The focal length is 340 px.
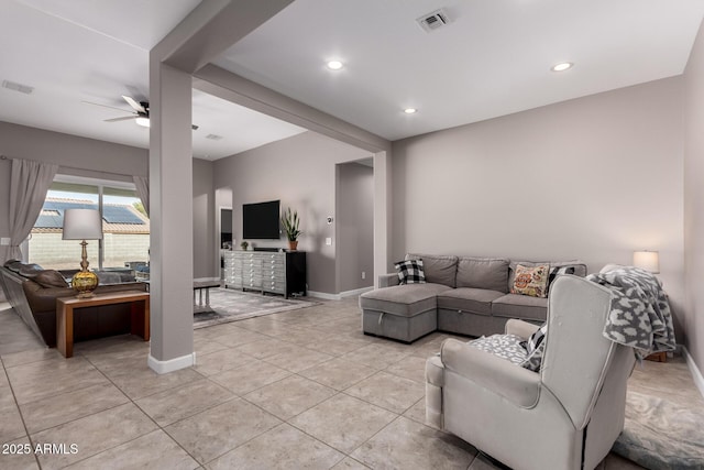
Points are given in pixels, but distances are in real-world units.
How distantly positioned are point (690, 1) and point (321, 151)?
499 cm

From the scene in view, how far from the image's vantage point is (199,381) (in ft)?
8.91

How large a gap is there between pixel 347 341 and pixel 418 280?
151 cm

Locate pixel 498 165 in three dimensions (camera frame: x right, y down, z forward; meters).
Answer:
(1.98, -0.93, 4.61)

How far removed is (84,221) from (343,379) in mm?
3066

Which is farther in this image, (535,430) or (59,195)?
(59,195)

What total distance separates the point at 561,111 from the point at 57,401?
18.2ft

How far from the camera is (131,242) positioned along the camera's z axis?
7500 millimetres

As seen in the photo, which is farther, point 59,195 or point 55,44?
point 59,195

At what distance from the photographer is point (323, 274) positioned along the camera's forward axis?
645cm

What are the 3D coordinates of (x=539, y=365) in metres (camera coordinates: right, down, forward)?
(0.86, 0.60, 1.56)

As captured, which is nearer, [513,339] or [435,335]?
[513,339]

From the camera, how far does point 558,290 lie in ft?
4.58

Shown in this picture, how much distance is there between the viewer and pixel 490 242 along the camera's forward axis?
15.3ft

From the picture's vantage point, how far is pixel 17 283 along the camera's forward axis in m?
3.87

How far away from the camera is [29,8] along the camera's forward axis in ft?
9.32

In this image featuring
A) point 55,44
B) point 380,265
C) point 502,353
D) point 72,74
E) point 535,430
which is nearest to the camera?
point 535,430

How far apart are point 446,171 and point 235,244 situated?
5.28m

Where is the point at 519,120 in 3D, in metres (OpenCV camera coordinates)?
(2.18, -1.48, 4.44)

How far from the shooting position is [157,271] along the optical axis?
289cm

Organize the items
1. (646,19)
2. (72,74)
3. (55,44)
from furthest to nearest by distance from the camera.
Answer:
(72,74) → (55,44) → (646,19)

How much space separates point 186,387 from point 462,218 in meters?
3.94

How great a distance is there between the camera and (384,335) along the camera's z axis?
3.81m
